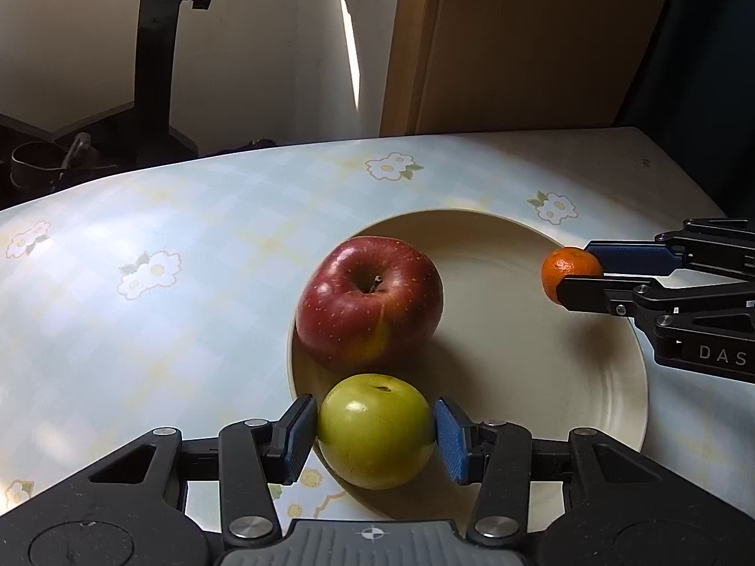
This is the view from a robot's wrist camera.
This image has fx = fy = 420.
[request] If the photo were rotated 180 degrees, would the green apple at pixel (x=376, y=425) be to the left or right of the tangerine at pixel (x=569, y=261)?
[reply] Right.
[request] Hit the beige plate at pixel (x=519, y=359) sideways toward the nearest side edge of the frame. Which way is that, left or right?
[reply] Right.
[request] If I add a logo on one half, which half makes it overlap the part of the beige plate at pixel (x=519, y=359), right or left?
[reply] Right.
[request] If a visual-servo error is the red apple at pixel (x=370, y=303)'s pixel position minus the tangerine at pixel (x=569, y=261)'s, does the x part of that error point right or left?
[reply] Left.
